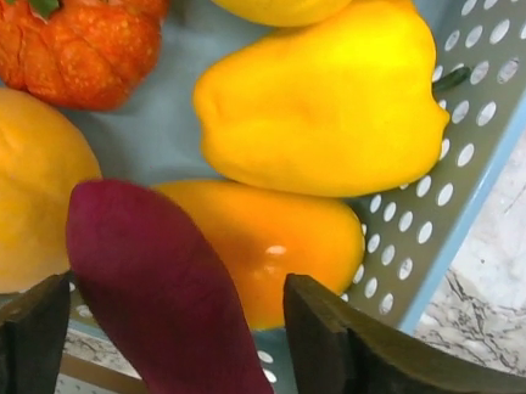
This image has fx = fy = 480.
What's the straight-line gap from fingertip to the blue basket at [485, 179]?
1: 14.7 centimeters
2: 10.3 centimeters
2
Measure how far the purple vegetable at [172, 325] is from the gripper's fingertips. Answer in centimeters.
2.2 centimeters
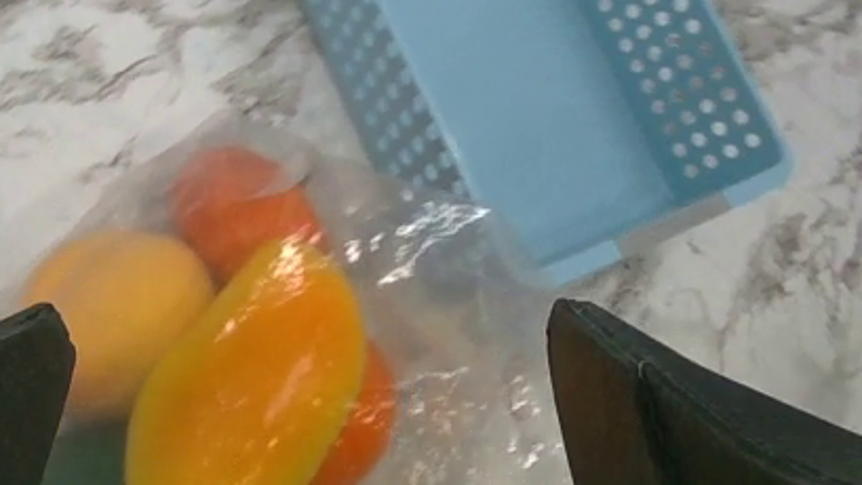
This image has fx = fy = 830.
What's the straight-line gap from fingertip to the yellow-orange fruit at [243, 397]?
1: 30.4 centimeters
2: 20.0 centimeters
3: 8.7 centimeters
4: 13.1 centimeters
4
